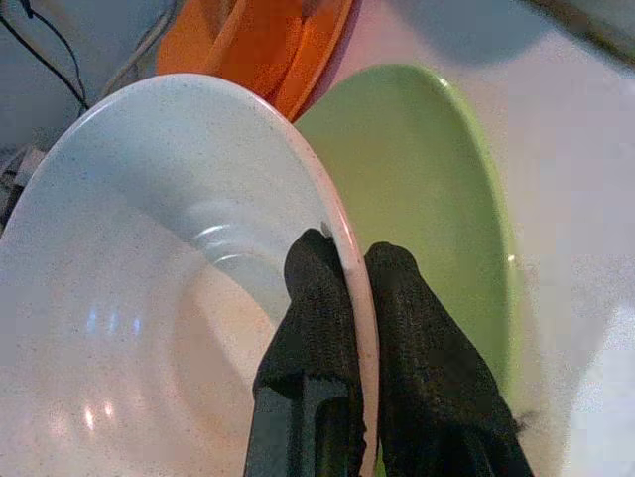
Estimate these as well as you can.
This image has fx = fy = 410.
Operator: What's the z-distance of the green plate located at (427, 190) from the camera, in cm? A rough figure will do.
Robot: Roughly 14 centimetres
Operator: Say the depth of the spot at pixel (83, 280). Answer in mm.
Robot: Roughly 158 millimetres
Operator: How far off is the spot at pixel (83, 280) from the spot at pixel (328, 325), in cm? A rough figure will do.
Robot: Roughly 13 centimetres
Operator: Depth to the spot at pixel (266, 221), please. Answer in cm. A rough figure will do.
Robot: Roughly 13 centimetres
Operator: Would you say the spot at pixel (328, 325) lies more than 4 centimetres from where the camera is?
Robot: Yes
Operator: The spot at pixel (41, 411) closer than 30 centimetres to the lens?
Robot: Yes
